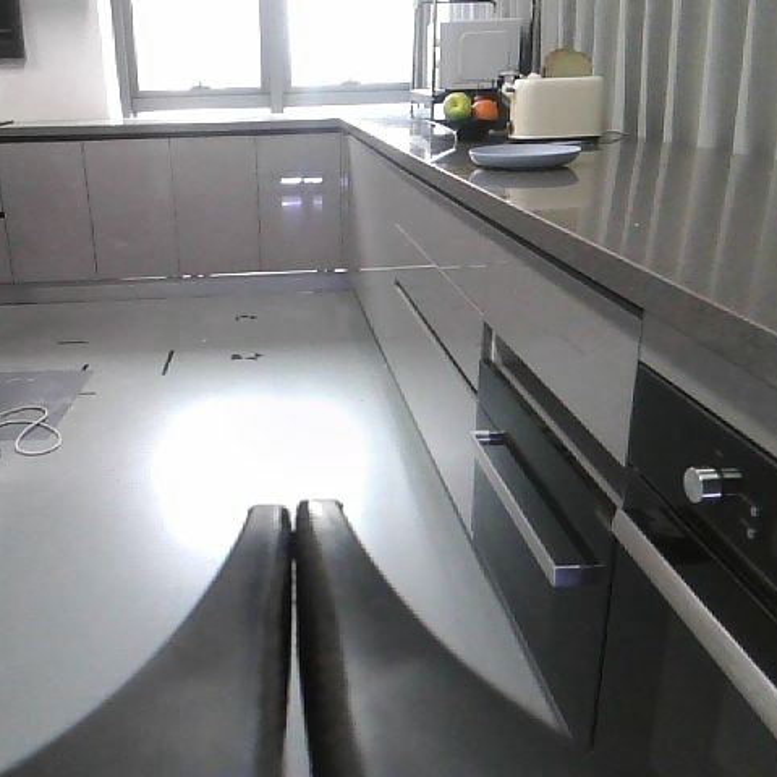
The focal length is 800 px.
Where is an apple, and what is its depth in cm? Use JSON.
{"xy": [458, 104], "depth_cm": 221.7}
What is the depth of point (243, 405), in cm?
262.5
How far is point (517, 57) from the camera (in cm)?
284.6
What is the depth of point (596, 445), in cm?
97.1
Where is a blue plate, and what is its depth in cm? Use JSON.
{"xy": [530, 154], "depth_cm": 162.3}
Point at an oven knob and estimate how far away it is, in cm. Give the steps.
Pixel: (706, 484)
Endpoints: (683, 486), (738, 486)
Apparent size = 738 − 683 = 55 px
Physical size ≈ 4.8 cm
Depth = focal length × physical size ÷ apparent size = 800 × 4.8 ÷ 55 = 69.8 cm
